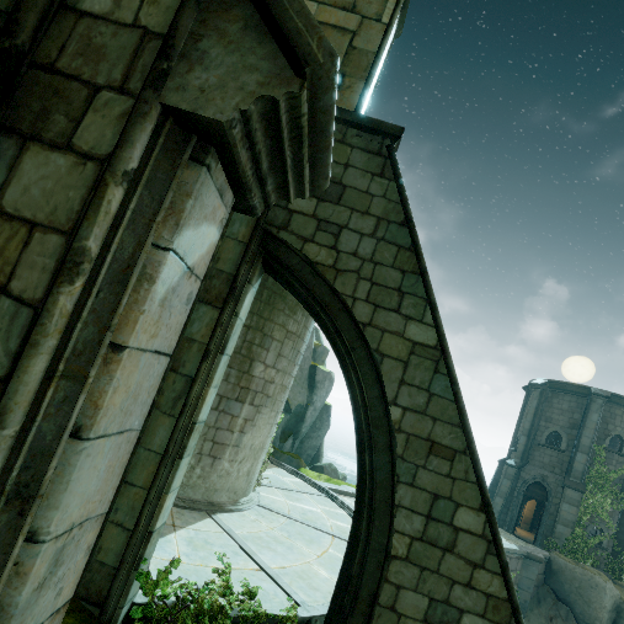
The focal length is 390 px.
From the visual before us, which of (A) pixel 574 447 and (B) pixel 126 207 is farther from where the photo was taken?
(A) pixel 574 447

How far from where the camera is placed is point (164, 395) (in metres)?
5.13

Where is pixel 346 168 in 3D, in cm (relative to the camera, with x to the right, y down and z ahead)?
(48, -204, 587)

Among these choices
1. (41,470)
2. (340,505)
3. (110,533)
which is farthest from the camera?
(340,505)

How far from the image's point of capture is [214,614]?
17.0ft

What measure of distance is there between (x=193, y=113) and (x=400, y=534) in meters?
5.10

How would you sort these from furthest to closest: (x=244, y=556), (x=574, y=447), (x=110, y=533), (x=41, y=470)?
(x=574, y=447)
(x=244, y=556)
(x=110, y=533)
(x=41, y=470)

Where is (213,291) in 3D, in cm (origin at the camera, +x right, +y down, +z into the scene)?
(-137, -27, 543)

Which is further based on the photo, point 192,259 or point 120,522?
point 120,522

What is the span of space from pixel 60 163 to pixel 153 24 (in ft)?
2.18

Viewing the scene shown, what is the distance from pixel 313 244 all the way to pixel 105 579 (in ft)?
16.9

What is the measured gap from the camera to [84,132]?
153cm

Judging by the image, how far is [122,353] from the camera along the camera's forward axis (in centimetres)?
155

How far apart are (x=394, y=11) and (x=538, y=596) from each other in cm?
2566

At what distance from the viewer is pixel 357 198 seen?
577 cm

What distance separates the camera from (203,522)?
8780 mm

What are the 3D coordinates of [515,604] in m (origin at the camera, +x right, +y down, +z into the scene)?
(2.48, 3.59, 4.62)

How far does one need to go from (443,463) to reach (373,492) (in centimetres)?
98

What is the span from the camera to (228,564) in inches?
255

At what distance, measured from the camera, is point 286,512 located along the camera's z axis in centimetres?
1168

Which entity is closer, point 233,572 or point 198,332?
point 198,332

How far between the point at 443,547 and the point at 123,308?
5013mm

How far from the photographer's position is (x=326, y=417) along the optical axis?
23.6 meters
